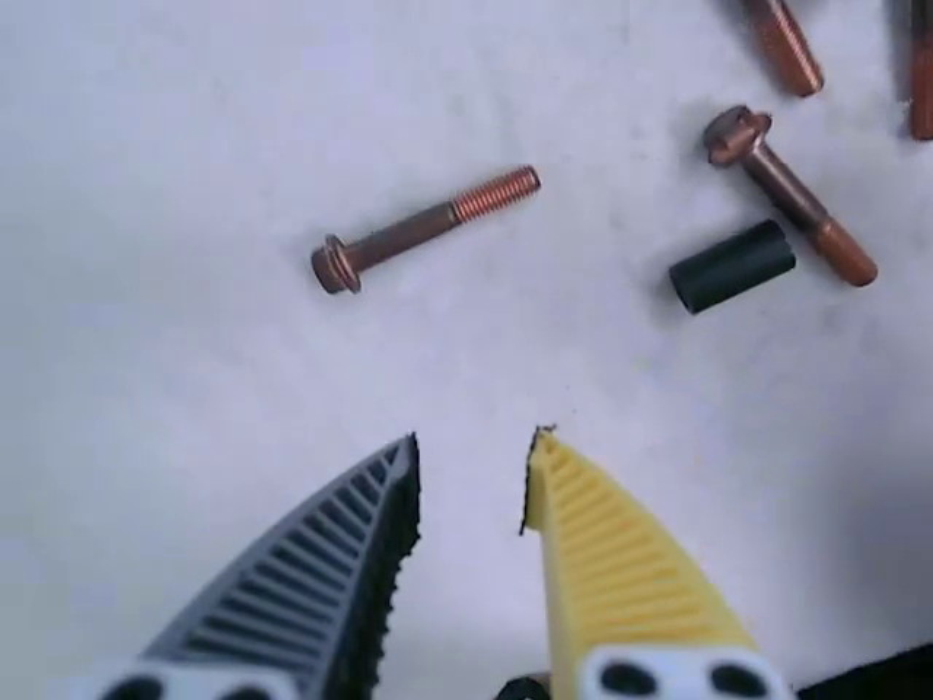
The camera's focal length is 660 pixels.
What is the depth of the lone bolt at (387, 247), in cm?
22.2
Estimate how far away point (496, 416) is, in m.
0.242
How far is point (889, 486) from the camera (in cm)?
24.3
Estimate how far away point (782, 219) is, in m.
0.215
